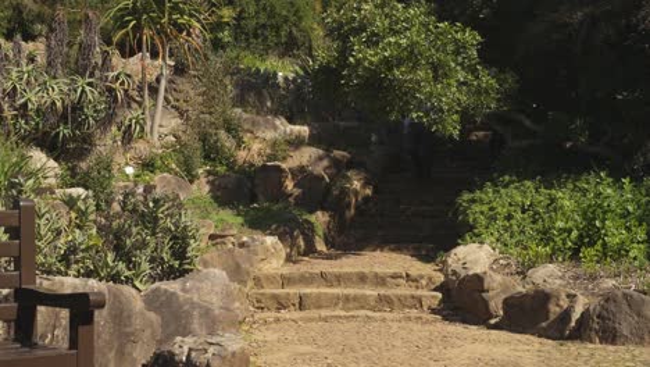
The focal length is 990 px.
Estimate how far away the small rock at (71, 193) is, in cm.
1082.8
